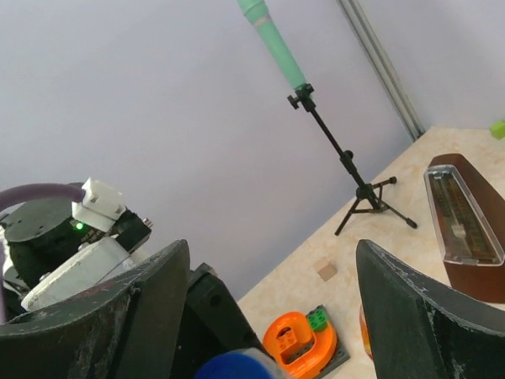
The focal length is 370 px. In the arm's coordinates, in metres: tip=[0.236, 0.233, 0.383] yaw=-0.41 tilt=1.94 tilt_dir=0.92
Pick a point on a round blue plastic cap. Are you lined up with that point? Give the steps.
Round blue plastic cap: at (236, 377)
Going straight down, the gripper lands: below the picture
Gap right in the picture: about -0.020 m
Gap up in the picture: about -0.045 m, after correcting for the viewing angle (in raw pixels, the point is above the landing spot)
Picture right, in the arm's axes = (cos(yaw), sin(yaw)) = (cos(-0.41), sin(-0.41)) = (0.917, -0.399)
Picture up, in the arm's axes = (-sin(yaw), cos(yaw)) = (0.399, 0.917)
Move = gap right * picture right + gap up * picture up = -0.020 * (0.917, -0.399) + (-0.045) * (0.399, 0.917) = (-0.036, -0.033) m
Target = tip + move = (0.236, 0.233) + (-0.036, -0.033) = (0.200, 0.200) m
Length of the move = sqrt((-0.036)^2 + (-0.033)^2) = 0.049 m
Lined up (within 0.02 m)? 0.049 >= 0.02, so no
